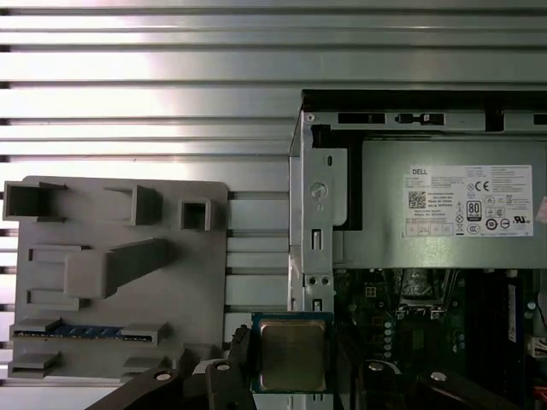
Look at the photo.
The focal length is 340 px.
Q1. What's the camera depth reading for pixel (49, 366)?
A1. 33.6cm

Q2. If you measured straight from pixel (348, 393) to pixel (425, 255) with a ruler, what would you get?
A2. 11.3cm

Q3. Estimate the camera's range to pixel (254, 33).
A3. 36.1cm

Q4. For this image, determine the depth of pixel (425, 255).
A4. 19.9cm

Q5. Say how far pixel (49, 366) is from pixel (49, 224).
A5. 14.4cm

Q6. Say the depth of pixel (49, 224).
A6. 34.9cm

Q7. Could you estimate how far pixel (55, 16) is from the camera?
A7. 36.3cm

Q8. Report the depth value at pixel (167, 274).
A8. 34.9cm

